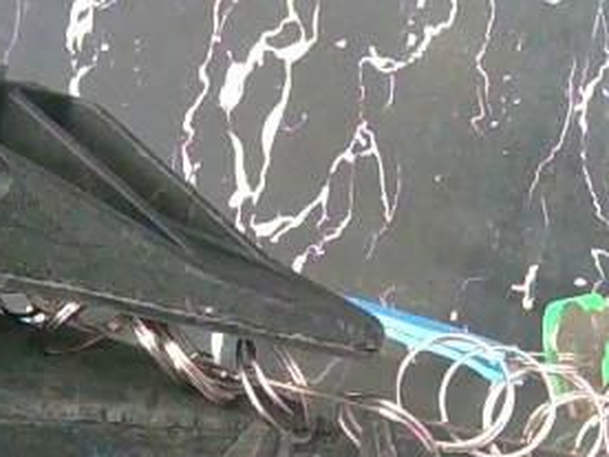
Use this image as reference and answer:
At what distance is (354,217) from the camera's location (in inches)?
13.94

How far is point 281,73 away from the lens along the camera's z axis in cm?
37.6

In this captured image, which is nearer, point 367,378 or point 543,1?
point 543,1

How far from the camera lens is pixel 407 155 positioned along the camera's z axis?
1.117 ft

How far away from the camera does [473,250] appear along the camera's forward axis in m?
0.324

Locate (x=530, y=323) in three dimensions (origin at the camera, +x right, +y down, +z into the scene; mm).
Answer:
(82, 34, 310)

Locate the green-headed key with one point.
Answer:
(585, 327)

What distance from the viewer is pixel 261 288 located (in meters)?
0.145

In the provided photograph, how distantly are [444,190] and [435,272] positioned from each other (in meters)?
0.031

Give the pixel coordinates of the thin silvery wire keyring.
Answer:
[521,418]

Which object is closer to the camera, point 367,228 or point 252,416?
point 252,416

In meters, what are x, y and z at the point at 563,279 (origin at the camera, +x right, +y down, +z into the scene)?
(0.092, 0.018, 0.304)

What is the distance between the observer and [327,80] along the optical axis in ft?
1.190

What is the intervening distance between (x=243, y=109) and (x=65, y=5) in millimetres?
130

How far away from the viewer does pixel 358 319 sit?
0.155 meters

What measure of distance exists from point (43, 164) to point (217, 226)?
33mm

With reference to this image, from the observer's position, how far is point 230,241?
0.167 meters

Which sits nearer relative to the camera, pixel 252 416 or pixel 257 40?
pixel 252 416
